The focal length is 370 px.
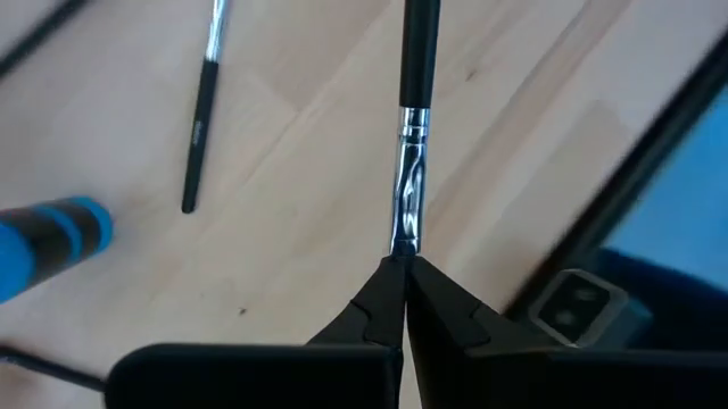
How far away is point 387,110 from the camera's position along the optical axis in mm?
220

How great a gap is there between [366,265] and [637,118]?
0.710 ft

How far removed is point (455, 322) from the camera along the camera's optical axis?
6.7cm

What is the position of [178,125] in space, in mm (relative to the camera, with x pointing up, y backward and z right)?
(45, -199, -103)

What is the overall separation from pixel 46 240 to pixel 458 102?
21.9 centimetres

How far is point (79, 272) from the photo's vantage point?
200 mm

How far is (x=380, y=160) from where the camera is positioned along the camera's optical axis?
0.224m

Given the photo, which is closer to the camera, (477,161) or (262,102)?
(262,102)

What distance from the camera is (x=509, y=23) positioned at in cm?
22.8

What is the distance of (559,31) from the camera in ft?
0.772

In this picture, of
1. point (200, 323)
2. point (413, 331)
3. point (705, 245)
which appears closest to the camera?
point (413, 331)

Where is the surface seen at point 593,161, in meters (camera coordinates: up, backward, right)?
(0.032, -0.254, 0.157)

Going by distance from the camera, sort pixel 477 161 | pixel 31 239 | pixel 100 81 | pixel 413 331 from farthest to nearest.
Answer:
1. pixel 477 161
2. pixel 100 81
3. pixel 31 239
4. pixel 413 331

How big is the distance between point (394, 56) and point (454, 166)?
0.076 metres

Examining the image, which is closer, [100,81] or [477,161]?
[100,81]

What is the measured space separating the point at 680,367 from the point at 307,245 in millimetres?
199

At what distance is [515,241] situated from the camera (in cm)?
25.1

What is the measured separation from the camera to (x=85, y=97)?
18.9cm

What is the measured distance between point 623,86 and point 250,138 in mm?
250

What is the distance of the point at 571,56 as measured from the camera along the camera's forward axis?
0.239 m

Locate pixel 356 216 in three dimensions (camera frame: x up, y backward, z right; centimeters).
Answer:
(-0.5, -22.6, -0.7)

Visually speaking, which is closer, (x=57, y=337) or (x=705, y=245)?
(x=57, y=337)

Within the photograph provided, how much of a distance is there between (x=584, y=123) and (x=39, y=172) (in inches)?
12.83
